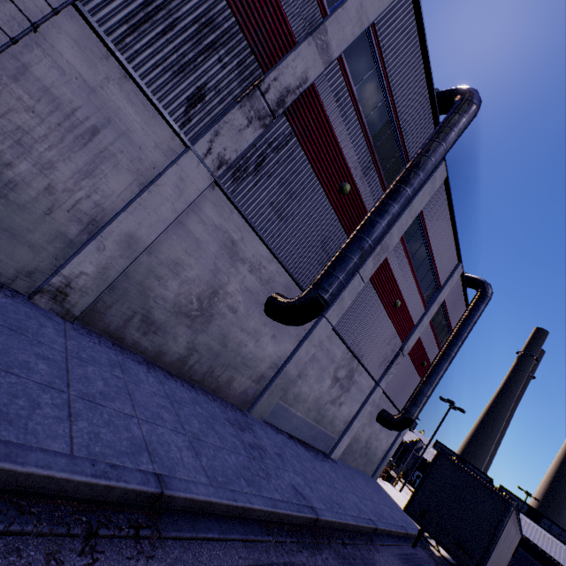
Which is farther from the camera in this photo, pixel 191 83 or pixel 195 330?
pixel 195 330

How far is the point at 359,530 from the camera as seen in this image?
915cm

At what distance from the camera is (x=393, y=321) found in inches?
641

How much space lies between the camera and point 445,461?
11.4 m

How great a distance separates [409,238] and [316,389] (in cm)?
914

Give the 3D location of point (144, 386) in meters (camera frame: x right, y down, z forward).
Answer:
(-3.11, 2.33, 6.35)

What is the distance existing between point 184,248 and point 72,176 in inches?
111

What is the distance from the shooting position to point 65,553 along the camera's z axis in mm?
2674

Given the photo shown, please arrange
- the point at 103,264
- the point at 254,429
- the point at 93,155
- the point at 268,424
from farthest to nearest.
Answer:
the point at 268,424 > the point at 254,429 > the point at 103,264 > the point at 93,155

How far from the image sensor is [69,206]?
19.8 feet

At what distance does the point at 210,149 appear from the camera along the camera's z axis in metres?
7.24

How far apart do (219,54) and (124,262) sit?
18.3 ft

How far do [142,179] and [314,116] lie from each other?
18.7 feet

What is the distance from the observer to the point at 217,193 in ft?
25.9

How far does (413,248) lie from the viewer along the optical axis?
608 inches

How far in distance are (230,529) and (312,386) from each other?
9.10 metres

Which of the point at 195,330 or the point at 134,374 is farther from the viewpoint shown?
the point at 195,330

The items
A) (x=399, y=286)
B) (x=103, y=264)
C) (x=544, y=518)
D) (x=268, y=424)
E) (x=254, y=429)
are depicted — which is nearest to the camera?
(x=103, y=264)

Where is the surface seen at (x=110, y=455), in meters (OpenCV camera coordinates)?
(-2.29, 2.29, 3.76)

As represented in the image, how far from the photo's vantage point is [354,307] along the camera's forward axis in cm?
1348

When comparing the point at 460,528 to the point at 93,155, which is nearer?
the point at 93,155

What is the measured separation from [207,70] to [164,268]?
501 cm

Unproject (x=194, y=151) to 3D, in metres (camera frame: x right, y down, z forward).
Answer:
(-2.19, -3.23, 6.97)
